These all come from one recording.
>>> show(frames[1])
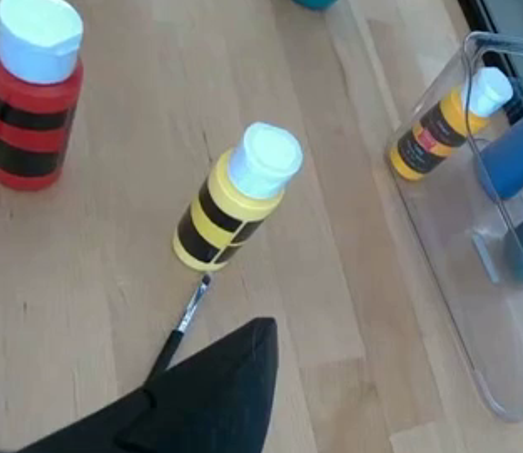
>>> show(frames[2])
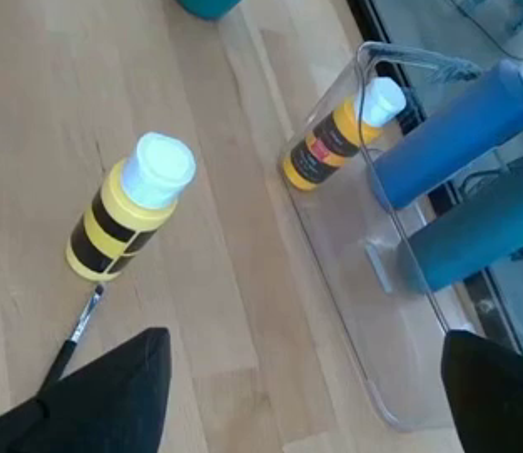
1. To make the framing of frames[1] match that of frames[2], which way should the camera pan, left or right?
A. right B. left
A.
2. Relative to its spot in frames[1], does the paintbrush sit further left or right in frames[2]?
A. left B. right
A.
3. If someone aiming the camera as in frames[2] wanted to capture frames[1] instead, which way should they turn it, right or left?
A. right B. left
B.
